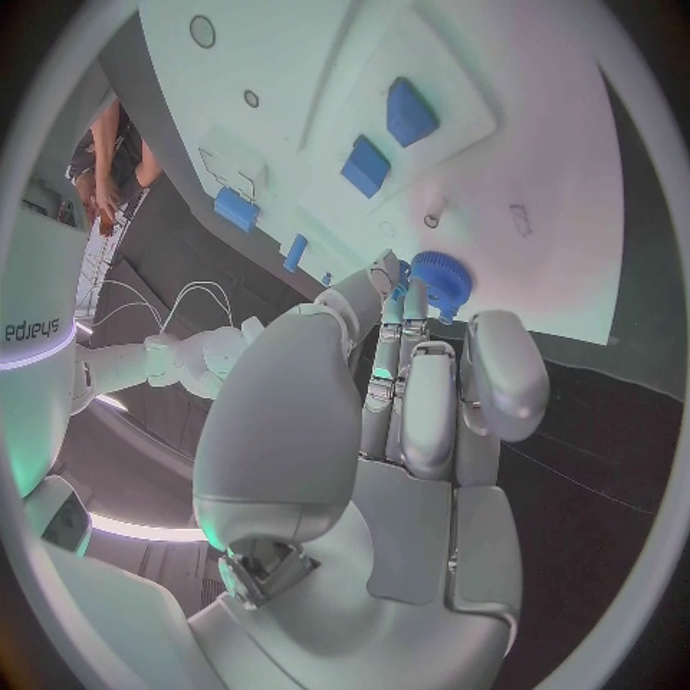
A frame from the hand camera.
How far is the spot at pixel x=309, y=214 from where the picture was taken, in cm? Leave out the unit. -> 18.7
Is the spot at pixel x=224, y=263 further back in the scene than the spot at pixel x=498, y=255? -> yes
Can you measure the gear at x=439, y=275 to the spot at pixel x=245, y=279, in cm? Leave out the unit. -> 125.5
